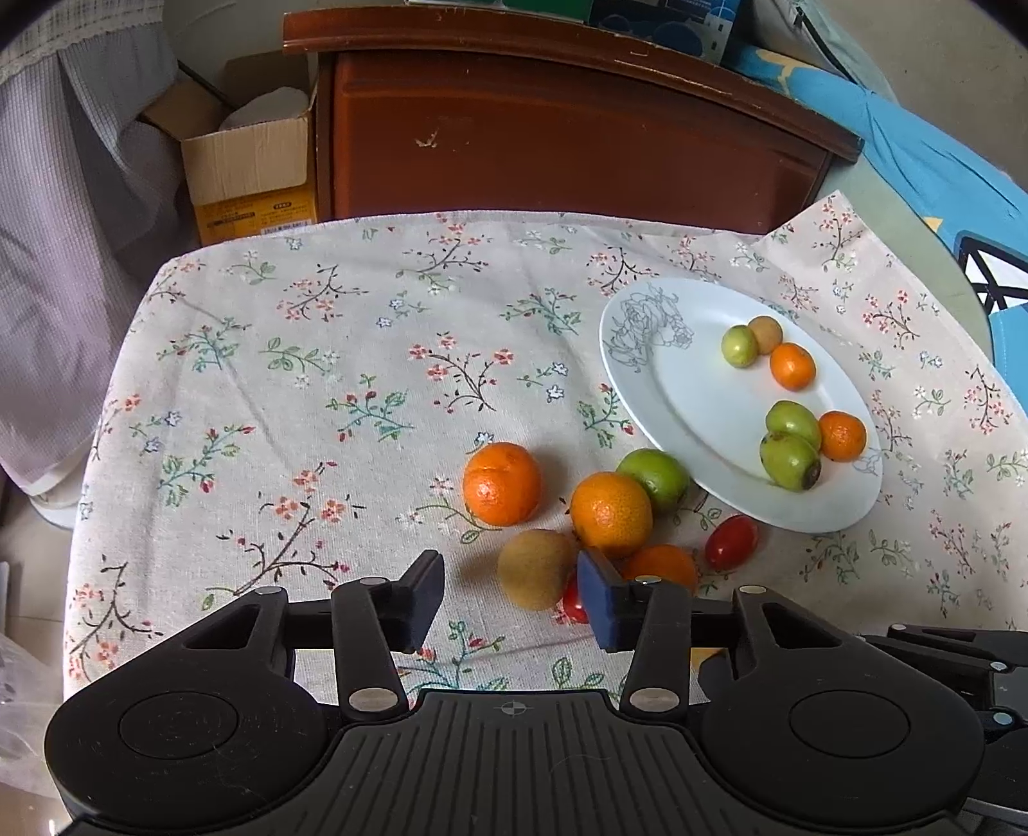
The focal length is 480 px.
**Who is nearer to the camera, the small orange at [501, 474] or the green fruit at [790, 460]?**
It's the small orange.

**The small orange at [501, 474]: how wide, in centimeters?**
Probably around 3.1 centimeters.

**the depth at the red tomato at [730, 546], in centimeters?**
Its depth is about 19.2 centimeters.

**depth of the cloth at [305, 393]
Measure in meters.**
I'd say 0.221 meters.

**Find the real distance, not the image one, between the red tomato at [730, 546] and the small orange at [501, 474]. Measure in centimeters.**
roughly 10.5 centimeters

